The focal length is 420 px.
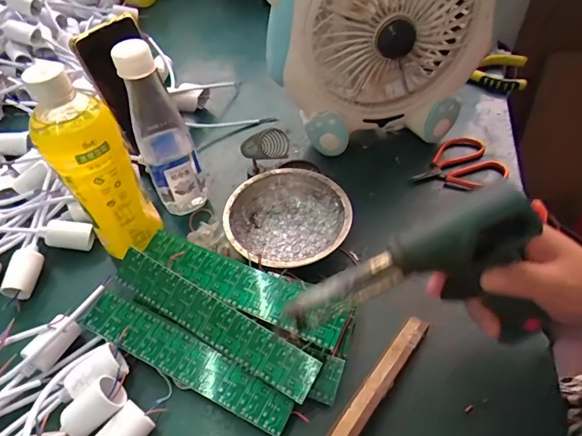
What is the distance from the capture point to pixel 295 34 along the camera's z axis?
42.3 cm

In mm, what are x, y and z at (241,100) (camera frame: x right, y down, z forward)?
(-75, -178, 629)

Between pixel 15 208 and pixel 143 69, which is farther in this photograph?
pixel 15 208

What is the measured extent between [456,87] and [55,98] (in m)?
0.441

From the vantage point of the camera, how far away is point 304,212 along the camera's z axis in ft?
1.552

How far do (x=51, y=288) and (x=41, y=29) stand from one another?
48.5 cm

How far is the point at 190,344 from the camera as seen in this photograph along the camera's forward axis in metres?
0.365

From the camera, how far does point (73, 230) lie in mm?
442

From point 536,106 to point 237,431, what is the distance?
1.000m

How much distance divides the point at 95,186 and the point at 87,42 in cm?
16.7

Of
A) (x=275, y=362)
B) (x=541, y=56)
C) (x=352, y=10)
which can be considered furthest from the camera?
(x=541, y=56)

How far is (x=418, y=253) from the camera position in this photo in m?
0.270

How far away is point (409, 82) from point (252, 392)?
1.249 feet

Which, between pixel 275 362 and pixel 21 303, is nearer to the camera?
pixel 275 362

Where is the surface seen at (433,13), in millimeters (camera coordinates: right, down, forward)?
(148, -212, 433)

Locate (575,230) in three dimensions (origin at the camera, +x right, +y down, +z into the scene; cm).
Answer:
(72.8, 3.3, 107.1)

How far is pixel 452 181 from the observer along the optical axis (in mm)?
495

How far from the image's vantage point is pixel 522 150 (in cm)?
110.6

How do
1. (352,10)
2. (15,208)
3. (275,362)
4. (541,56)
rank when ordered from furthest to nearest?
1. (541,56)
2. (15,208)
3. (352,10)
4. (275,362)

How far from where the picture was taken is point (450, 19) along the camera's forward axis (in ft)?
1.462

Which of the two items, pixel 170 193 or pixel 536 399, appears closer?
pixel 536 399

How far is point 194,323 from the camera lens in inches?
14.22

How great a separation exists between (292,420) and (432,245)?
185 mm
